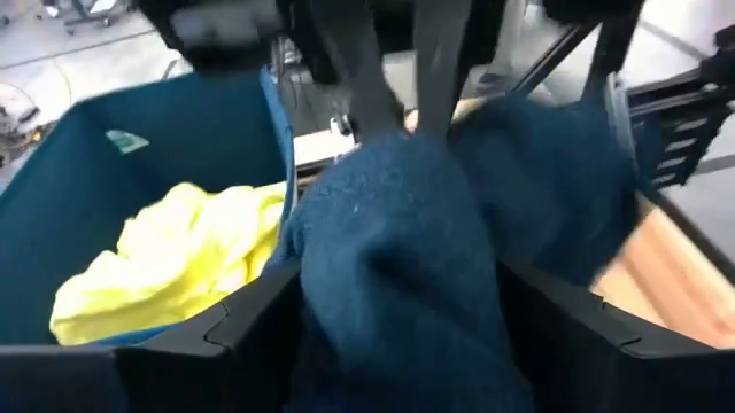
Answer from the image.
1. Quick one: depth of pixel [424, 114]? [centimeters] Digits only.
10.9
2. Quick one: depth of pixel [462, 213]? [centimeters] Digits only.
8.8
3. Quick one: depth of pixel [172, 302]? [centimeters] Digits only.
37.5
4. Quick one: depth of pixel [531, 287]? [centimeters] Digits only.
8.3
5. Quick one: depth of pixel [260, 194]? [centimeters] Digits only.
44.1
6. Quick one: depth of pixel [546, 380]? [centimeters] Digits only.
7.9
